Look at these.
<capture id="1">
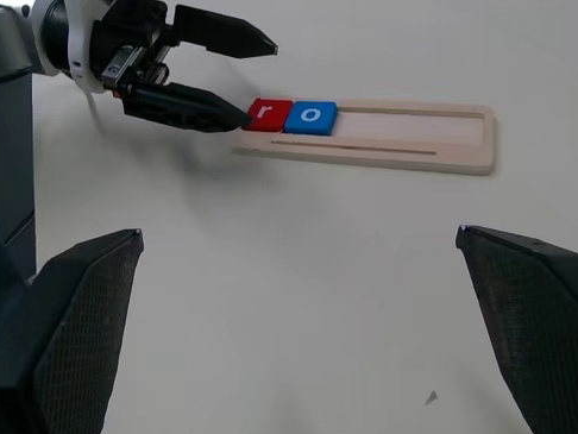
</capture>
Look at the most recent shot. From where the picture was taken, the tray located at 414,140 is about 0.290 m away.
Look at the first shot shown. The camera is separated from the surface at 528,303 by 0.081 m.
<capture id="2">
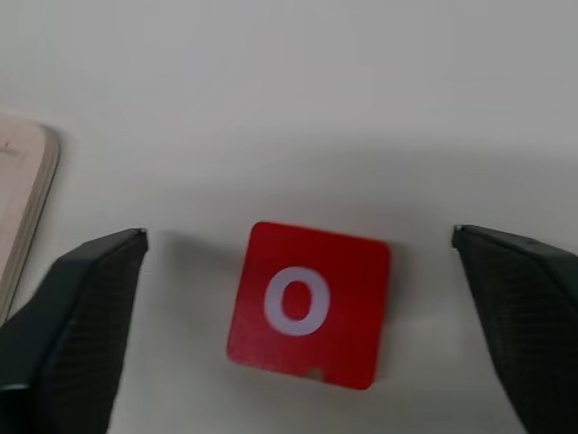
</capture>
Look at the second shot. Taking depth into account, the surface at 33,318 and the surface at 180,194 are 0.065 m apart.
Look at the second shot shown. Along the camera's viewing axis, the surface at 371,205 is 0.123 m out.
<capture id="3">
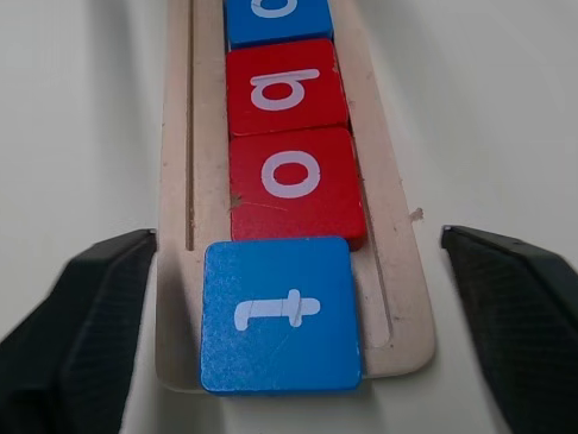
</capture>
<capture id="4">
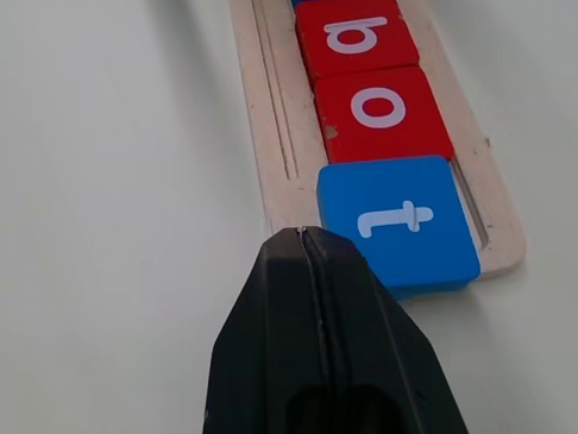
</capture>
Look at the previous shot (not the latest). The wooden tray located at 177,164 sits 0.126 m from the camera.
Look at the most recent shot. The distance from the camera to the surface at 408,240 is 0.108 m.
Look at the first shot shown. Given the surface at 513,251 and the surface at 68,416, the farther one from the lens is the surface at 513,251.
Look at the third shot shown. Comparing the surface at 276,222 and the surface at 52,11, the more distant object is the surface at 52,11.
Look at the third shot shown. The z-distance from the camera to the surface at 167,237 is 0.117 m.
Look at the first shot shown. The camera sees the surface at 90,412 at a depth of 0.071 m.
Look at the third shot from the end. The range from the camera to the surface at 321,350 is 0.103 m.
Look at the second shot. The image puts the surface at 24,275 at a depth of 0.119 m.
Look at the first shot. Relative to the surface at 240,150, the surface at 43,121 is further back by 0.077 m.
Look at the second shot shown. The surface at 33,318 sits 0.062 m from the camera.
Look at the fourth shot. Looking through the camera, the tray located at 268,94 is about 0.140 m away.
